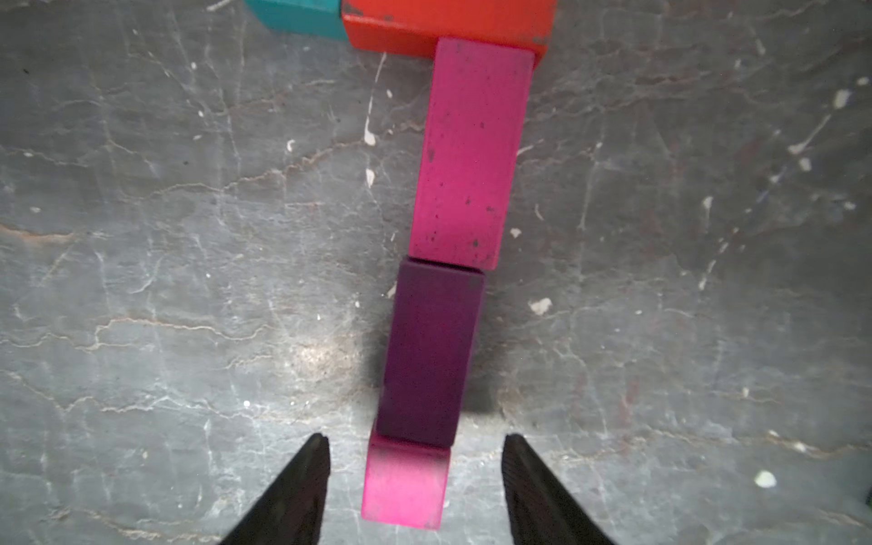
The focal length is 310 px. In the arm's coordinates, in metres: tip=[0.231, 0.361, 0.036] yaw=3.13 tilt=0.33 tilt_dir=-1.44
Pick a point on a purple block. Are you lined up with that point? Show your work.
Purple block: at (432, 359)
Spot straight below the gripper: (423, 424)
Gap right in the picture ≈ 0.003 m
Gap up in the picture ≈ 0.022 m
Picture right, in the arm's axes = (cos(yaw), sin(yaw)) = (cos(3.13), sin(3.13)) = (-1.000, 0.012)
Picture up, in the arm's axes = (-sin(yaw), cos(yaw)) = (-0.012, -1.000)
Move = gap right · picture right + gap up · picture up = 0.003 · (-1.000, 0.012) + 0.022 · (-0.012, -1.000) = (-0.003, -0.022) m
Goal = tip + move = (0.231, 0.361) + (-0.003, -0.022) = (0.228, 0.339) m
Length of the move = √((-0.003)² + (-0.022)²) = 0.022 m
Lined up (within 0.02 m)? 0.022 ≥ 0.02, so no
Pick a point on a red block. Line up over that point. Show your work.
Red block: at (448, 24)
Spot straight below the gripper: (423, 424)
Gap right in the picture ≈ 0.007 m
Gap up in the picture ≈ 0.115 m
Picture right, in the arm's axes = (cos(yaw), sin(yaw)) = (cos(3.13), sin(3.13)) = (-1.000, 0.012)
Picture up, in the arm's axes = (-sin(yaw), cos(yaw)) = (-0.012, -1.000)
Move = gap right · picture right + gap up · picture up = 0.007 · (-1.000, 0.012) + 0.115 · (-0.012, -1.000) = (-0.008, -0.115) m
Goal = tip + move = (0.231, 0.361) + (-0.008, -0.115) = (0.223, 0.246) m
Length of the move = √((-0.008)² + (-0.115)²) = 0.115 m
Already lined up (within 0.02 m)? 0.115 ≥ 0.02, so no
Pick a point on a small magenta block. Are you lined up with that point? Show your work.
Small magenta block: at (407, 486)
Spot straight below the gripper: (423, 424)
Gap right in the picture ≈ -0.006 m
Gap up in the picture ≈ -0.022 m
Picture right, in the arm's axes = (cos(yaw), sin(yaw)) = (cos(3.13), sin(3.13)) = (-1.000, 0.012)
Picture up, in the arm's axes = (-sin(yaw), cos(yaw)) = (-0.012, -1.000)
Move = gap right · picture right + gap up · picture up = -0.006 · (-1.000, 0.012) + (-0.022) · (-0.012, -1.000) = (0.006, 0.022) m
Goal = tip + move = (0.231, 0.361) + (0.006, 0.022) = (0.237, 0.383) m
Length of the move = √(0.006² + 0.022²) = 0.023 m
Lined up (within 0.02 m)? 0.023 ≥ 0.02, so no
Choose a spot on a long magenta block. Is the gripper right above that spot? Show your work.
Long magenta block: at (471, 151)
Spot straight below the gripper: (423, 424)
Gap right in the picture ≈ 0.014 m
Gap up in the picture ≈ 0.084 m
Picture right, in the arm's axes = (cos(yaw), sin(yaw)) = (cos(3.13), sin(3.13)) = (-1.000, 0.012)
Picture up, in the arm's axes = (-sin(yaw), cos(yaw)) = (-0.012, -1.000)
Move = gap right · picture right + gap up · picture up = 0.014 · (-1.000, 0.012) + 0.084 · (-0.012, -1.000) = (-0.015, -0.084) m
Goal = tip + move = (0.231, 0.361) + (-0.015, -0.084) = (0.216, 0.277) m
Length of the move = √((-0.015)² + (-0.084)²) = 0.085 m
Lined up (within 0.02 m)? 0.085 ≥ 0.02, so no
